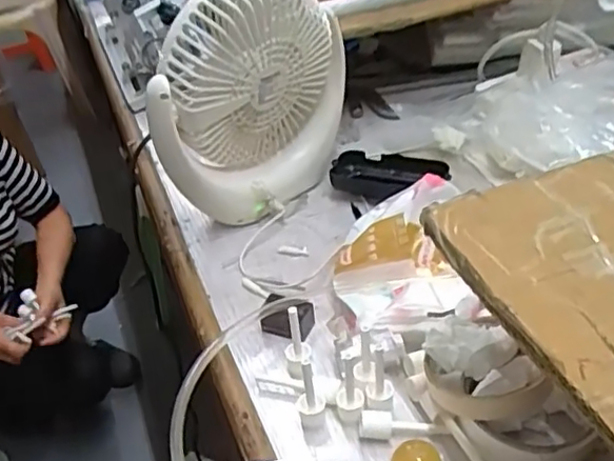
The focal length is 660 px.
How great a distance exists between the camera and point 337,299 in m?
0.539

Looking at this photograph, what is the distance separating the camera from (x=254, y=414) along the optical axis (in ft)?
1.508

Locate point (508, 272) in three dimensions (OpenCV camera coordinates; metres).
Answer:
(0.106, 0.023, 0.353)

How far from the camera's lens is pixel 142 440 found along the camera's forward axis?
1299mm

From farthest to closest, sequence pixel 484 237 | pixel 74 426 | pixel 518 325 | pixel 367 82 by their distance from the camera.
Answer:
pixel 74 426, pixel 367 82, pixel 484 237, pixel 518 325

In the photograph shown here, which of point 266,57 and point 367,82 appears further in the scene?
point 367,82

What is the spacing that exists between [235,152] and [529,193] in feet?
0.996

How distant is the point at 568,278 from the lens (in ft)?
1.131

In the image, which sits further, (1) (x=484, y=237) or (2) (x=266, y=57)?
(2) (x=266, y=57)

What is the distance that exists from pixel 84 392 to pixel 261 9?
93.3 cm

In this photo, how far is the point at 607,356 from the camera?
299 millimetres

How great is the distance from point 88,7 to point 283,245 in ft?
2.626

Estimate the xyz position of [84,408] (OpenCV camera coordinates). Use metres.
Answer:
(-0.444, 0.356, 1.258)

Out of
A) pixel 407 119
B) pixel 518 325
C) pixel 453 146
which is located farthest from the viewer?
pixel 407 119

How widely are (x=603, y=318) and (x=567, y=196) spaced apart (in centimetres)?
10.0

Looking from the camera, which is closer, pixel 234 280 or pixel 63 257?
pixel 234 280

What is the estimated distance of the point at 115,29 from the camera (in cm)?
100.2

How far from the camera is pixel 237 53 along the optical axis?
0.565m

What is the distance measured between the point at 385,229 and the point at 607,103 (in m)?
0.245

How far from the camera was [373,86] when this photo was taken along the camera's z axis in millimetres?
838

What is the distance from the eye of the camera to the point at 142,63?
0.835m

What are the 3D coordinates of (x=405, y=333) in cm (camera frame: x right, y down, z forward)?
(7.6, 8.0, 50.6)

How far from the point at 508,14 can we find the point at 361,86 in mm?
188
